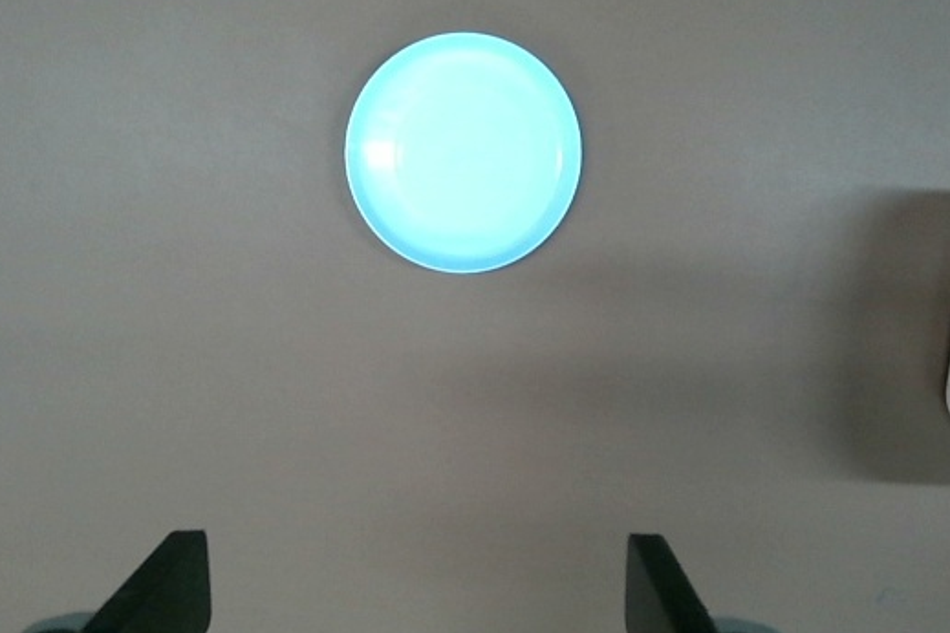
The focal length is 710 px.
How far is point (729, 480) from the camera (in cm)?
62.3
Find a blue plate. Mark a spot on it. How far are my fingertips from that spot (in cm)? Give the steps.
Where the fingertips would meet: pixel (417, 574), depth ≈ 16.4 cm
Blue plate: pixel (464, 150), depth ≈ 56.7 cm
Ahead = object depth - fingertip depth = 56.7 - 16.4 = 40.3 cm
Right of the fingertips ≈ 1.2 cm
Down from the fingertips ≈ -18.6 cm
Total distance = sqrt(ahead^2 + right^2 + down^2) = sqrt(40.3^2 + 1.2^2 + (-18.6)^2) = 44.4 cm
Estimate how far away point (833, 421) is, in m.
0.62
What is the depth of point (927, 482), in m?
0.63
